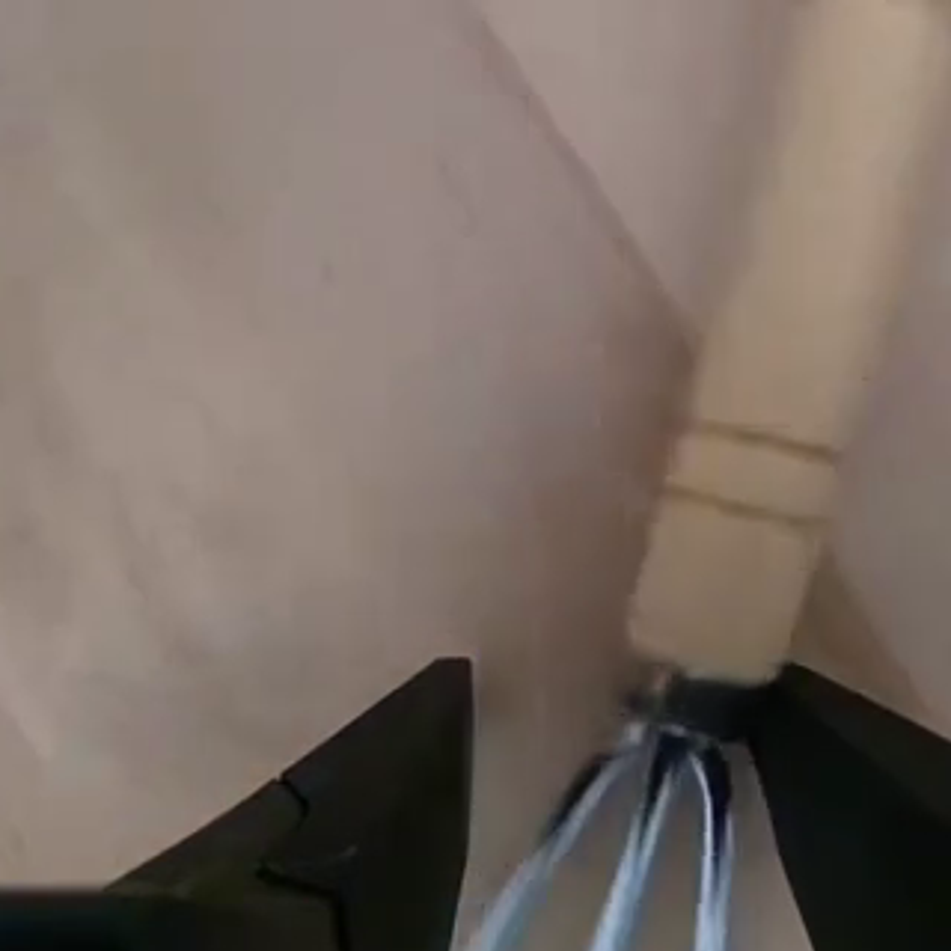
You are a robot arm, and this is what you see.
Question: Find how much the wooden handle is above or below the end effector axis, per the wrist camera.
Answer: Up by 4.4 centimetres

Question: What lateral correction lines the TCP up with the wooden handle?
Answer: Right by 1.4 centimetres

